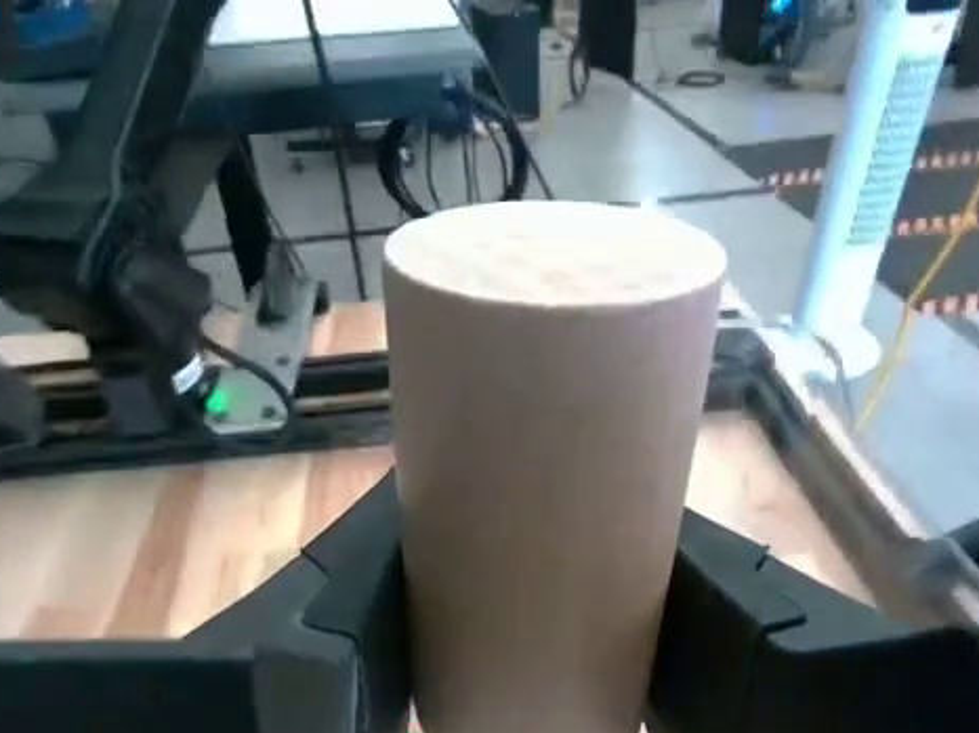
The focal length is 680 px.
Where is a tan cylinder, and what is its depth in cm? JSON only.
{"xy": [553, 295], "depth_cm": 5.7}
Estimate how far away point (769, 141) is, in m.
3.265
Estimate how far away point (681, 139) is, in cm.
338.0
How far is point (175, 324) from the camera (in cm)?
37.8
